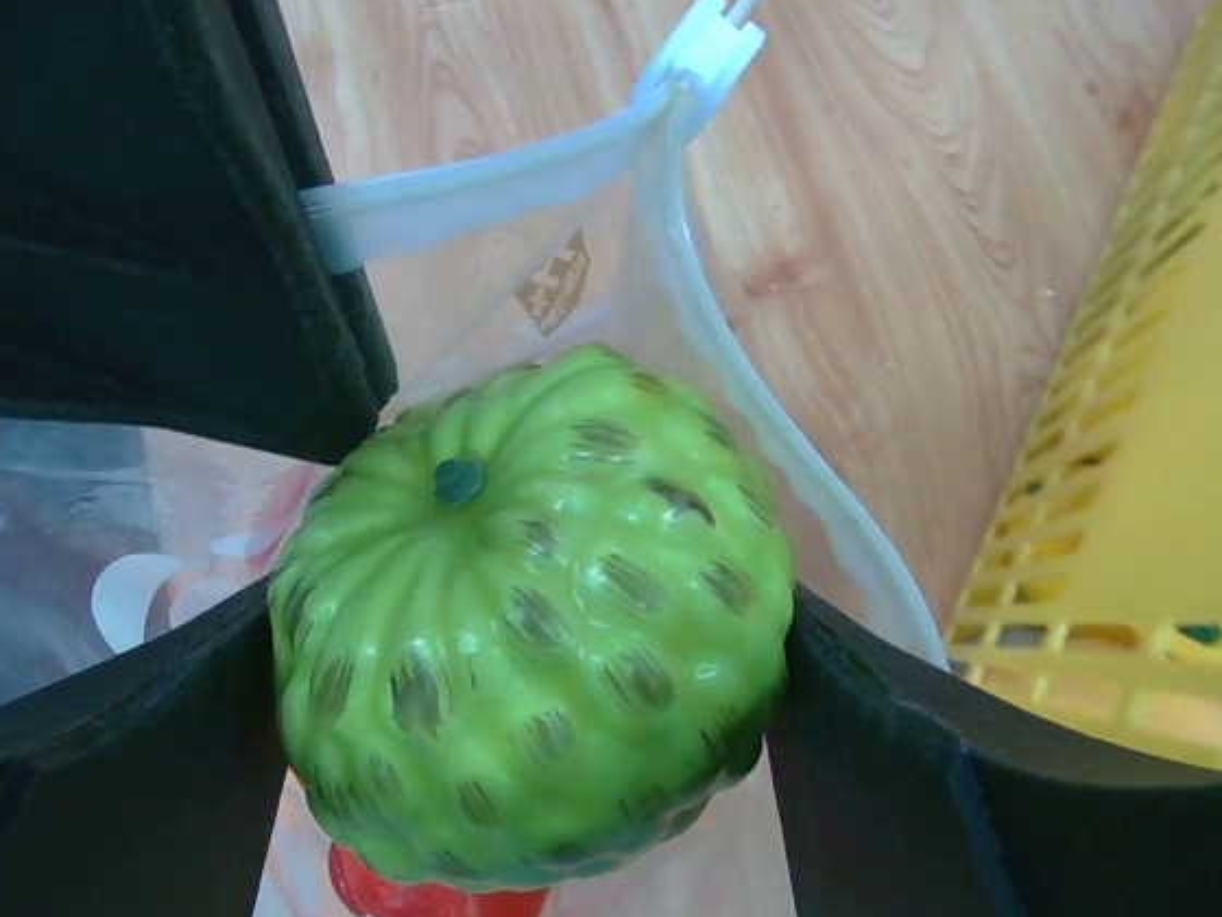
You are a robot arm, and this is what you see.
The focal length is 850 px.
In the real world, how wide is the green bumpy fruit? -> 6.8 cm
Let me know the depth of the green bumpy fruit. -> 9.8 cm
